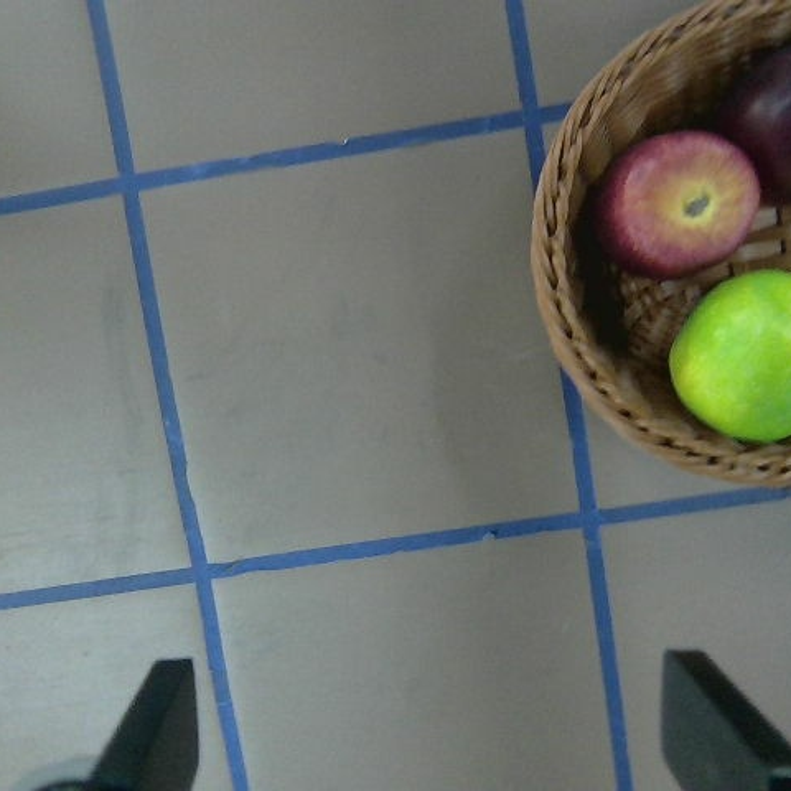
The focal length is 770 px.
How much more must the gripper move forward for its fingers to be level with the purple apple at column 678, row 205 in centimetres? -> 21.5
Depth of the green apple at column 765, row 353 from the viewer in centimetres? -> 35.2
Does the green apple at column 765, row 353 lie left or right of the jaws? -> right
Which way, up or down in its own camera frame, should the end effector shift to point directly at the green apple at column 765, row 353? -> up
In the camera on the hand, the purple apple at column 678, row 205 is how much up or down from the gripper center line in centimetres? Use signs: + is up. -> 12.7
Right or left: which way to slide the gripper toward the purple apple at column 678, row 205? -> right
